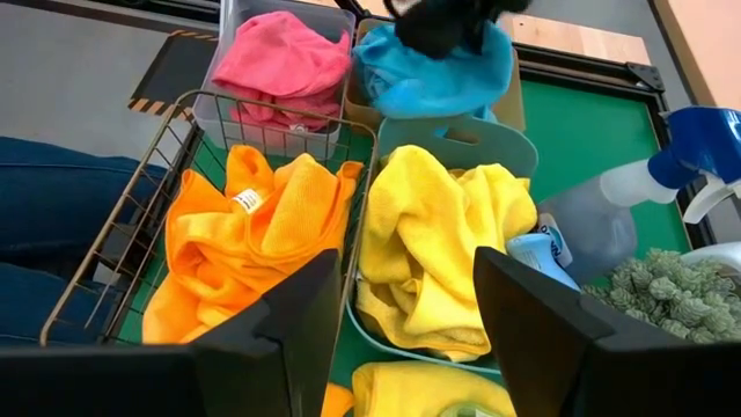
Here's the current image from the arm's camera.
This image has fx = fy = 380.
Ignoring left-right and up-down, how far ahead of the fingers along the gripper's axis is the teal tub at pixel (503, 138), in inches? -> 14.0
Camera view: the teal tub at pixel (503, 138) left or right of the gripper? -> right
